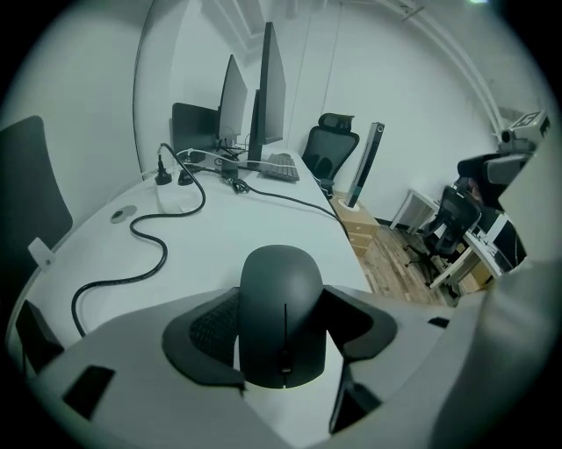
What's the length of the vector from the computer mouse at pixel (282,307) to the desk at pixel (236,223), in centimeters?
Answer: around 18.6 centimeters
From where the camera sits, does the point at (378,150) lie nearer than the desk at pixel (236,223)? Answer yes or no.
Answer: no
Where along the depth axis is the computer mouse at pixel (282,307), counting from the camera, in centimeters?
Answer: around 7.1 centimeters
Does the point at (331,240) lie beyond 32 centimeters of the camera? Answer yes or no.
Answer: no
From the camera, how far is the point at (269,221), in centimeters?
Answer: around 25.2 centimeters
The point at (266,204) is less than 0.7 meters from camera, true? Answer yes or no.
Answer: yes
